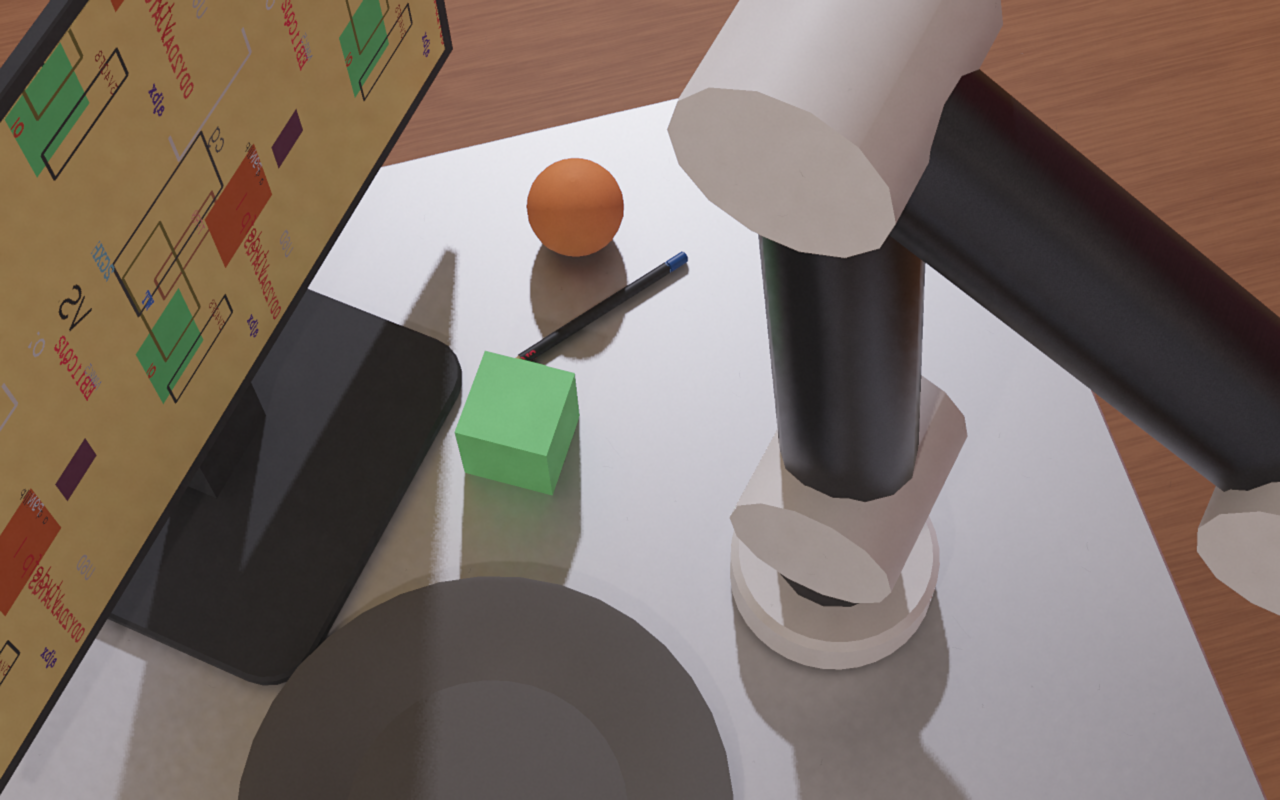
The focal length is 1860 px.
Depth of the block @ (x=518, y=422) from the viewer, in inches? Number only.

39.0

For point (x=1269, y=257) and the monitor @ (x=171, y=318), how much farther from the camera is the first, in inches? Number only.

42.8

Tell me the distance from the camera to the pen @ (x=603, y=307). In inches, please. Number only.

42.2

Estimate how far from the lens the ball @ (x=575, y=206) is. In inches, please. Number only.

41.3

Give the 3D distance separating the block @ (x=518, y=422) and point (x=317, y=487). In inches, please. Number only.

4.8

